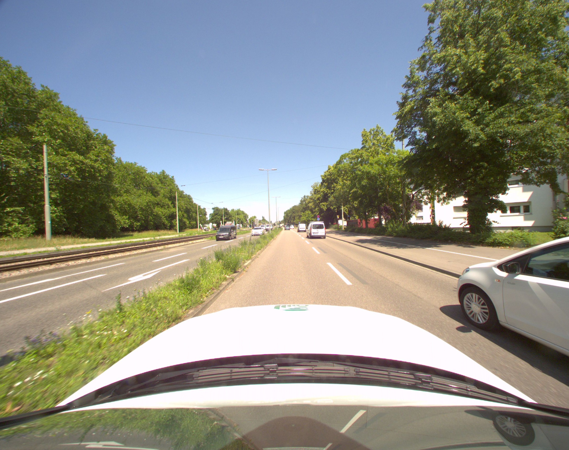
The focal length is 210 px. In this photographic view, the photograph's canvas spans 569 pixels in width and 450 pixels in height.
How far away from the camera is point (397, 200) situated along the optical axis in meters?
23.2

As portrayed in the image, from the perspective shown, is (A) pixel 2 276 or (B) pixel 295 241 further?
(B) pixel 295 241

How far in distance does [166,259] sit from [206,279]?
7.42 m

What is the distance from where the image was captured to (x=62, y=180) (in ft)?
91.2

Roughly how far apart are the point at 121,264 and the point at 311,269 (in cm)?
941

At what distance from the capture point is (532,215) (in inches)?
769

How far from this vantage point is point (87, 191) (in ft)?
90.0

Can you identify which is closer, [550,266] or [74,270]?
[550,266]

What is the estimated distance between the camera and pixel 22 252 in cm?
1600

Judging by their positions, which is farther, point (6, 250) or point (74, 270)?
point (6, 250)

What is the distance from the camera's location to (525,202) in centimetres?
1989

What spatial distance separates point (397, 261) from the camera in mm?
8544

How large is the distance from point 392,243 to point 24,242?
100ft

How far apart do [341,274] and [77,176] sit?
3572cm

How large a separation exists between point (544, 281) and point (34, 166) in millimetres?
40367

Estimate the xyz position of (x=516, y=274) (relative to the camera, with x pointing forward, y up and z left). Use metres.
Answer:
(2.61, -0.61, -2.79)

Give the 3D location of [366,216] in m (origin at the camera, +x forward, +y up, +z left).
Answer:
(30.64, 1.07, -11.21)

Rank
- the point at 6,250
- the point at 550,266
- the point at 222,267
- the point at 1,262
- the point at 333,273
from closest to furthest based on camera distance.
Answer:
the point at 550,266 → the point at 222,267 → the point at 333,273 → the point at 1,262 → the point at 6,250

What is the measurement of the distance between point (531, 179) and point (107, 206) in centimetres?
4907

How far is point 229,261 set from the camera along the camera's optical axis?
6.41m

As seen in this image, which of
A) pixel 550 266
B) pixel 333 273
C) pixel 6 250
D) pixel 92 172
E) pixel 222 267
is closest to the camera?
pixel 550 266

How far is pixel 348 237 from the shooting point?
71.5 ft

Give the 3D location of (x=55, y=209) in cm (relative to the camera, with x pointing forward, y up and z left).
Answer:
(2590, 177, 2837)
